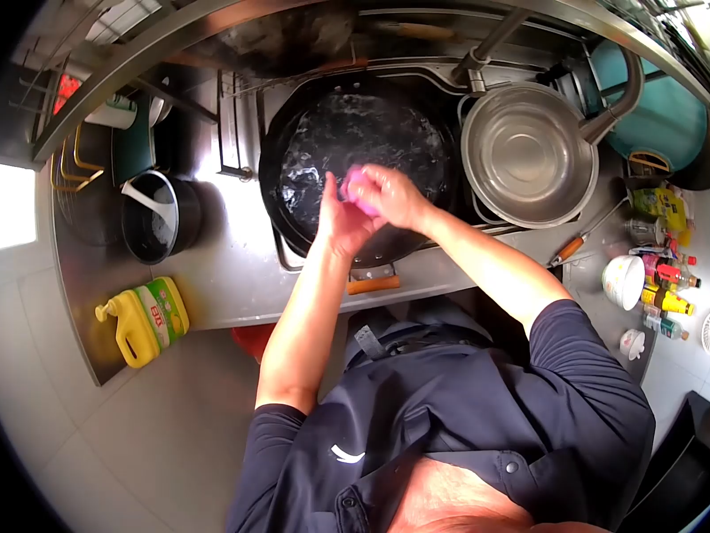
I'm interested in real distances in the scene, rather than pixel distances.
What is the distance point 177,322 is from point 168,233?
19.7cm

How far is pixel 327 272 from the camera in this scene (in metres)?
0.407

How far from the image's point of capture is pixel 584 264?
54.6 centimetres

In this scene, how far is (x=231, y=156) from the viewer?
1.489 feet

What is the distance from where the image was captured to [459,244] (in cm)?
37.7

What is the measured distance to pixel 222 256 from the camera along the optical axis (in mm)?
545

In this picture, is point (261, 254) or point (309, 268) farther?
point (261, 254)

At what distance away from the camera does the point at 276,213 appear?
521 millimetres

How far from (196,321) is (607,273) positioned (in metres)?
1.057

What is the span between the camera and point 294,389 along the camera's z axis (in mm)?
336

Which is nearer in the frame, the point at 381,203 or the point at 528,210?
the point at 381,203

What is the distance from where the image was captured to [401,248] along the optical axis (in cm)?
52.1

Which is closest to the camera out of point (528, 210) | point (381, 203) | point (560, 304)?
point (560, 304)

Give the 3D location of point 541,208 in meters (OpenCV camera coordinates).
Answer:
(0.431, -0.130, 0.514)

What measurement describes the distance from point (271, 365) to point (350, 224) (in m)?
0.251

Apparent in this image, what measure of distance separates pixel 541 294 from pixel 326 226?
13.38 inches

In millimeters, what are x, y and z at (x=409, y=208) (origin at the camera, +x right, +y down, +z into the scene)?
(77, -82, 378)

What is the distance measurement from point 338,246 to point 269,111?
13.53 inches

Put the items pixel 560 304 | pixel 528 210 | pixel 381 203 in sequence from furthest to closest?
pixel 528 210, pixel 381 203, pixel 560 304

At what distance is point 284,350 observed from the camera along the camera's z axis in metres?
0.351

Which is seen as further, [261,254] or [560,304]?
[261,254]

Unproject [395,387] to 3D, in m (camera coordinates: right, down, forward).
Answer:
(0.046, 0.146, 0.303)

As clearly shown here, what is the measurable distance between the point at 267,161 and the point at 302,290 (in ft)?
0.933
